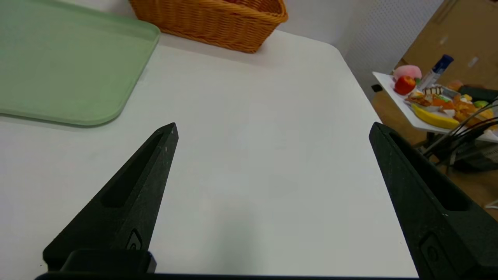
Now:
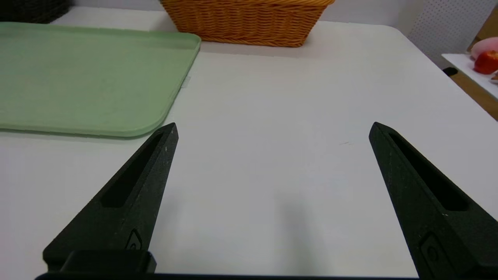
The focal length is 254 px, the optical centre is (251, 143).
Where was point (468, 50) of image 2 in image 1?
[393, 71]
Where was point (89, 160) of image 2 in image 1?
[45, 145]
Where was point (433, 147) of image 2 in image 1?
[345, 157]
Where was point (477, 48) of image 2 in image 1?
[398, 71]
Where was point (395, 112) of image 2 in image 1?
[323, 125]
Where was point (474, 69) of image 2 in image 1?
[394, 89]
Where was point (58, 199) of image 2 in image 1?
[14, 182]
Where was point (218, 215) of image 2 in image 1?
[170, 203]
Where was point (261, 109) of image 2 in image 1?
[214, 111]
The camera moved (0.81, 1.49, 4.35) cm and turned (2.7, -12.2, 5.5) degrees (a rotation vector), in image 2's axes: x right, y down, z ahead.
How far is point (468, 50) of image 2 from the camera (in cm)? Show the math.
Match in image 1: (393, 71)
Lens distortion: small
Without the rotation = (393, 71) rotated by (-2.7, 12.2, -5.5) degrees = (463, 56)
Parallax in y = 56 - 50 = 6 px, too small to triangulate
Estimated depth: about 123.6 cm
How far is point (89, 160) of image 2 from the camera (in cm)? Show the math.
Match in image 1: (45, 145)
Lens distortion: small
Without the rotation = (45, 145) rotated by (-2.7, 12.2, -5.5) degrees = (123, 171)
Parallax in x = 123 - 89 = 34 px
Pixels from centre = 123 - 251 = -128 px
Depth = (focal length * move right - pixels from centre * move ahead) / parallax = (254 * 0.81 - (-128) * 4.35) / 34 = (205.74 - (-556.8)) / 34 = 762.54 / 34 = 22.4 cm
